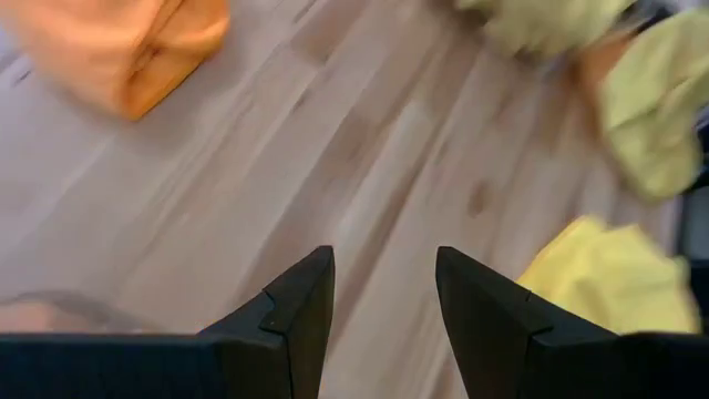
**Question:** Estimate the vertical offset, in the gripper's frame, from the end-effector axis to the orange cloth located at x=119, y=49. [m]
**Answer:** Go 0.07 m up.

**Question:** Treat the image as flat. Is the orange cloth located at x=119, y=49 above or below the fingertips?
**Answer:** The orange cloth located at x=119, y=49 appears above the fingertips in the image.

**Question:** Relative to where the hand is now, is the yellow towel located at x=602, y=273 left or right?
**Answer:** From what I can see, right.

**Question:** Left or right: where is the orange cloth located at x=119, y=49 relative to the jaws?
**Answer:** Pretty sure it's left.

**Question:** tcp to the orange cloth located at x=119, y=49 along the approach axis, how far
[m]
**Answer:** 0.17 m or so.

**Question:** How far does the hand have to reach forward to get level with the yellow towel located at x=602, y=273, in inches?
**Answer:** 7 in forward.

